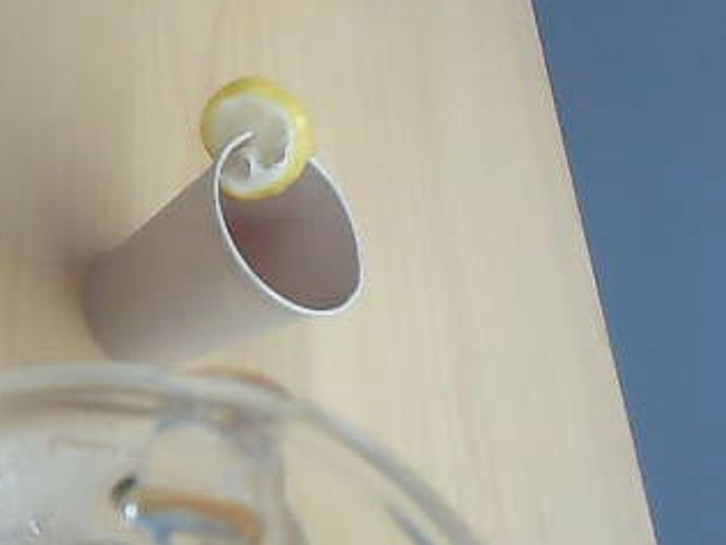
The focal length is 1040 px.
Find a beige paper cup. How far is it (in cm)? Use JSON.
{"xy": [214, 272], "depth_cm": 35.8}
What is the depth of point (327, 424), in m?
0.49
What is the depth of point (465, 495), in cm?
55.0
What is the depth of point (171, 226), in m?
0.38
